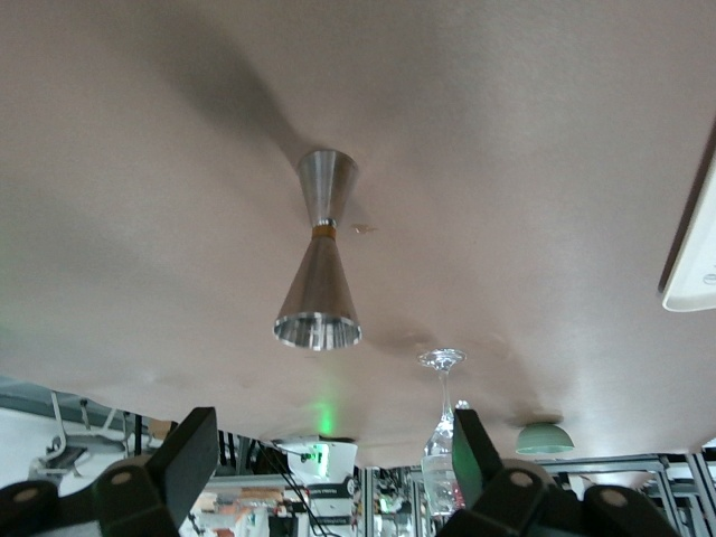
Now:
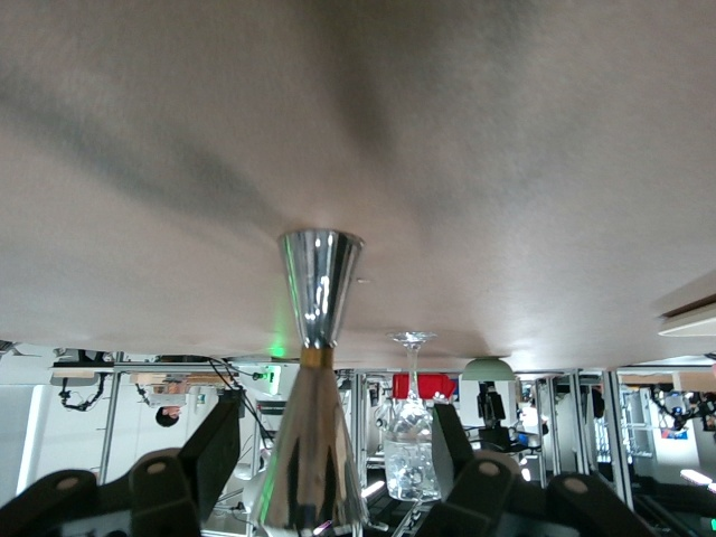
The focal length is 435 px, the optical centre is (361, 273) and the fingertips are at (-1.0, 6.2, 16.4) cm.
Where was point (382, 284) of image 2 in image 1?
[387, 239]
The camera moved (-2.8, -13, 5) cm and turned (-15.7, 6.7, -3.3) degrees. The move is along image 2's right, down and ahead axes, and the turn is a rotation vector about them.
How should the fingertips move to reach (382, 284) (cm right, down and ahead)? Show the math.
In image 1: (387, 239)
Lens distortion: small
With the camera's turn undone = (387, 239) rotated by (15.7, -6.7, 3.3) degrees = (341, 113)
Parallax in y = 113 − 284 = -171 px
Pixels from centre = 113 − 273 = -160 px
Depth = (focal length × move down − pixels from centre × move ahead) ÷ parallax = (435 × (-13) − (-160) × 5) ÷ (-171) = (-5655 − (-800)) ÷ (-171) = -4855 ÷ (-171) = 28.4 cm
Right of the camera = (x − centre x) × depth ÷ focal length = (382 − 361) × 28.4 ÷ 435 = 1.4 cm
Down from the camera = (y − centre y) × depth ÷ focal length = (284 − 273) × 28.4 ÷ 435 = 0.7 cm
Offset = (right, down, depth) − fingertips = (1.4, 0.7, 28.4) − (-1.0, 6.2, 16.4) = (2.4, -5.5, 12.0) cm
Between the fingers? no
